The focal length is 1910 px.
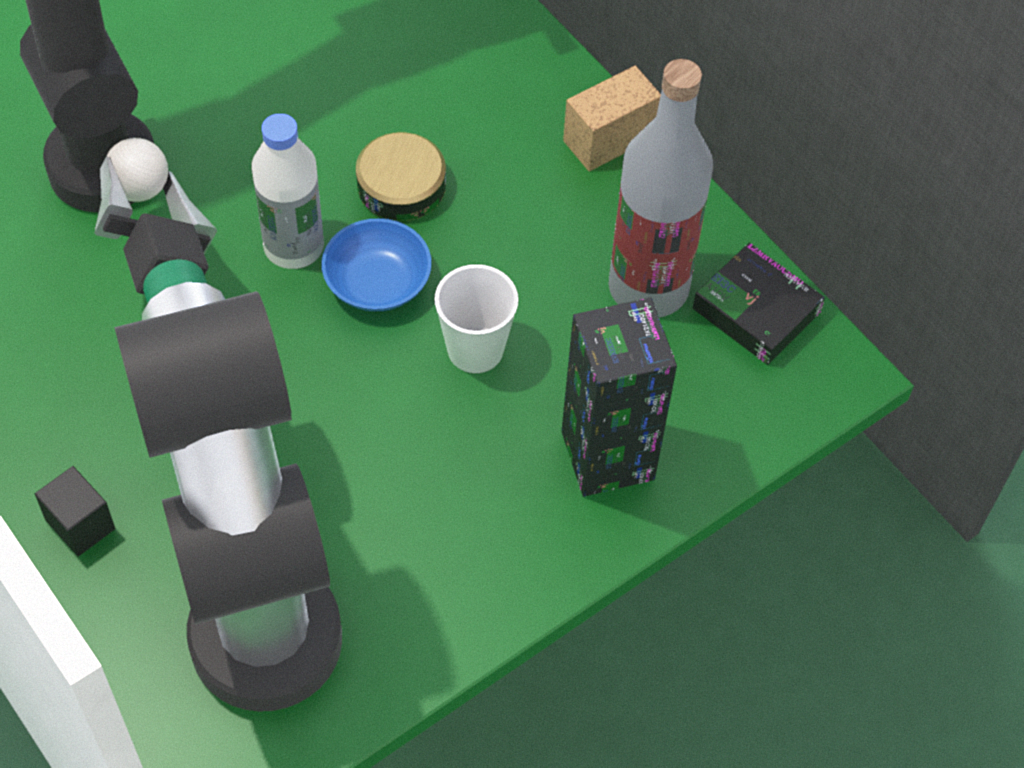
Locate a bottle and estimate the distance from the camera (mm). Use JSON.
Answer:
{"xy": [287, 195], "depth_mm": 1683}

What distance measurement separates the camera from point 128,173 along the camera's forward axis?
1.692 metres

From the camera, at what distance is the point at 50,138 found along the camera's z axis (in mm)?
1807

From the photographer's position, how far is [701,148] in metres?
1.595

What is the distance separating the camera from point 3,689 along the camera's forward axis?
2.139 m

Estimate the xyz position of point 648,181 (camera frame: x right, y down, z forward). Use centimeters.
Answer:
(11.5, -17.0, 160.0)

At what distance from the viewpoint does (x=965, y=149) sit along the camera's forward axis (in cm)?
191.6

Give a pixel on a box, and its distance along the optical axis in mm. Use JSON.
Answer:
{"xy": [758, 303], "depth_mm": 1741}

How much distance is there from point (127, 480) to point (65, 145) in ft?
1.094

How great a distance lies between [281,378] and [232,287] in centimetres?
46.0

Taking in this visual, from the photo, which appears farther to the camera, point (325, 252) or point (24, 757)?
point (24, 757)

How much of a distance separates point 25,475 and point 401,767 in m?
0.683

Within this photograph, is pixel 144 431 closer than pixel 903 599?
Yes

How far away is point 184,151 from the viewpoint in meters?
1.847

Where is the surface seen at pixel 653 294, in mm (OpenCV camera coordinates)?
(128, -81, 1730)

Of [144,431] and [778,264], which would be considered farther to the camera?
[778,264]

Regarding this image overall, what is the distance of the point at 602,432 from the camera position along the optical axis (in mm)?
1572

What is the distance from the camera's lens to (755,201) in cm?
232.7

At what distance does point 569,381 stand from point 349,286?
10.59 inches
